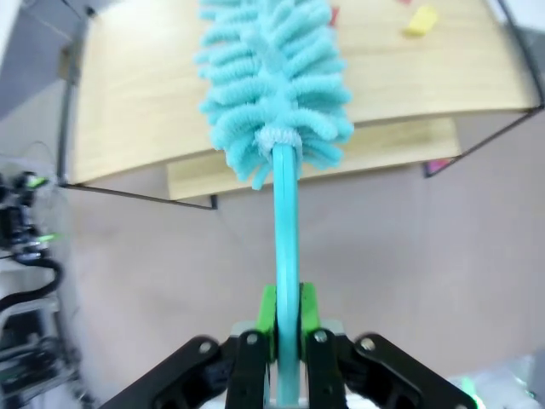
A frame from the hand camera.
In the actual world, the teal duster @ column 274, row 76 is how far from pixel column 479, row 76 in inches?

6.5 in

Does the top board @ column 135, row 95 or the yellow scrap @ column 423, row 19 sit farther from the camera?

The top board

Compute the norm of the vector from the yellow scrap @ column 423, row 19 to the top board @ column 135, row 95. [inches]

9.5 in

